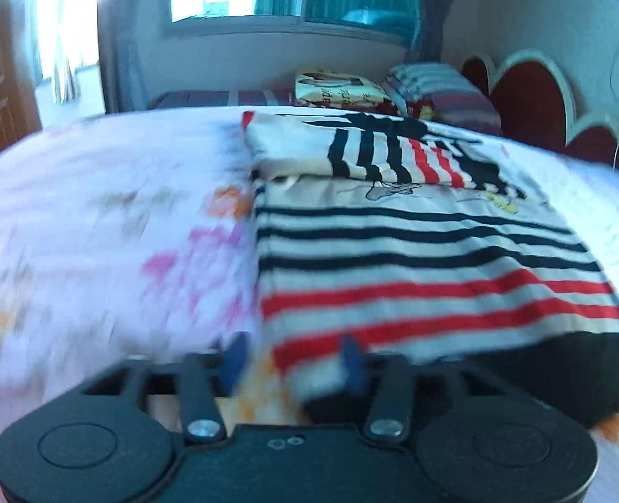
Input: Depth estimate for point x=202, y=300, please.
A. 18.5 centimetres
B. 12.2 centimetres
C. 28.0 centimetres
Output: A.
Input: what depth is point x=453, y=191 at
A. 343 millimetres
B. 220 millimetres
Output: A.
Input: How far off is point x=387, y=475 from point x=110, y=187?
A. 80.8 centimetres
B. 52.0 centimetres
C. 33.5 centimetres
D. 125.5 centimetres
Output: C.
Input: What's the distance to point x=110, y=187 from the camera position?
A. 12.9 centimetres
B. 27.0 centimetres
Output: B.
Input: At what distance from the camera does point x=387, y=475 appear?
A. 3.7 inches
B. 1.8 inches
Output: B.
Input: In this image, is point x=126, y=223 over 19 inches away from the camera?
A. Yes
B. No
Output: B.
